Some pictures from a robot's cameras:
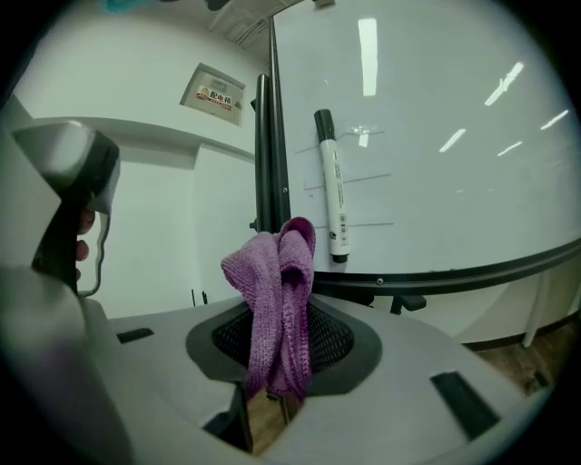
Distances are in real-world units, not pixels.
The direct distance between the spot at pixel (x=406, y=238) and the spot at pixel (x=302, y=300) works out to 9.6 cm.
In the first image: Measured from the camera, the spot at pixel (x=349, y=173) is 11.6 cm away.
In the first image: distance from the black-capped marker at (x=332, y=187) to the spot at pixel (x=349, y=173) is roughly 2.4 cm
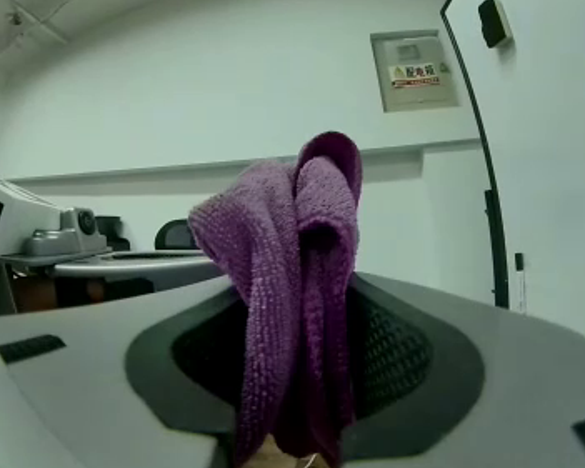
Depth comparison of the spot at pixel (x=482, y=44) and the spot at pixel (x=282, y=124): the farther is the spot at pixel (x=282, y=124).
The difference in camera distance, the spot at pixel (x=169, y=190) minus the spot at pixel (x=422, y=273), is 26.9 cm.
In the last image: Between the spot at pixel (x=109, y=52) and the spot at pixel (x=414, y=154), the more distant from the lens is the spot at pixel (x=109, y=52).
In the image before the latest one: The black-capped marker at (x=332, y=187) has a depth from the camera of 11.4 cm.
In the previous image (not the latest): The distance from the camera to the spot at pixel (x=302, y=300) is 8.0 cm.
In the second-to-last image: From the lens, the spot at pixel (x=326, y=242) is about 12.7 cm away.
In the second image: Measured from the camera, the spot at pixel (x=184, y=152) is 144.4 cm away.
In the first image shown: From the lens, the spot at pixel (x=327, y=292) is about 12.6 cm away.
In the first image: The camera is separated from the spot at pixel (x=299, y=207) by 14.3 cm.
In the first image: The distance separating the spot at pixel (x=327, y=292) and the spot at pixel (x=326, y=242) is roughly 5.2 cm.
